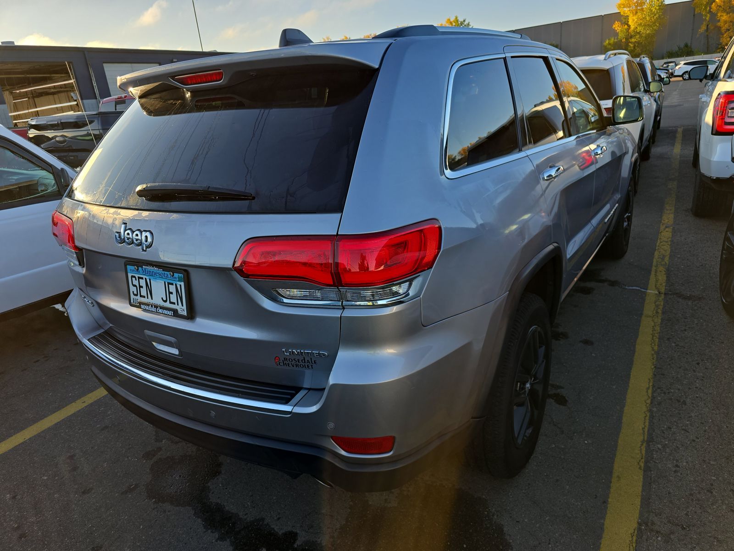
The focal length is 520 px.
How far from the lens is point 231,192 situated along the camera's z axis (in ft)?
5.64

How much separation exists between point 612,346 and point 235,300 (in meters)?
2.76

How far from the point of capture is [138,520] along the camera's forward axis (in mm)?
2324

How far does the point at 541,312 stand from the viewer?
7.73 feet

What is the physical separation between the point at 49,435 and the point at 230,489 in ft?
4.34

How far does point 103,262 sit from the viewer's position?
2082 millimetres

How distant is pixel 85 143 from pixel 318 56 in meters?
11.2

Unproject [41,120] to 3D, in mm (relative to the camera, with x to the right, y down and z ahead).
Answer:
(-9164, -4372, 14648)

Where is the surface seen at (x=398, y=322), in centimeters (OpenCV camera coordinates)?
(9, 14, 157)

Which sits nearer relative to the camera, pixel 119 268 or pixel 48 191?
pixel 119 268

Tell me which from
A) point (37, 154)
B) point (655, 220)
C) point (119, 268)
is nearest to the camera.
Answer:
point (119, 268)

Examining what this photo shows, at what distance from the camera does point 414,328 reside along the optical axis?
5.24 feet

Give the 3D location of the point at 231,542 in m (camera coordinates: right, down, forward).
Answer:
(-0.57, 1.11, 2.18)

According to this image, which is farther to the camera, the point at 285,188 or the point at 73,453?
the point at 73,453

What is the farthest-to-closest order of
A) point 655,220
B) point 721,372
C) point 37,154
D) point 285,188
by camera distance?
1. point 655,220
2. point 37,154
3. point 721,372
4. point 285,188

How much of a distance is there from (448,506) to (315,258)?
1.38 m

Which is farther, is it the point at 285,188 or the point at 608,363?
the point at 608,363

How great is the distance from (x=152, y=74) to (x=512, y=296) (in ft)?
5.50

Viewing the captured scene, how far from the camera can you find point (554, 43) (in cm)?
6700

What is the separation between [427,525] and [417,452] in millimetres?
633

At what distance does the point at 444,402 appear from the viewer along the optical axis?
1734 millimetres

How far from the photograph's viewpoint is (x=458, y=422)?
6.06ft

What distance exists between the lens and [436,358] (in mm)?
1654
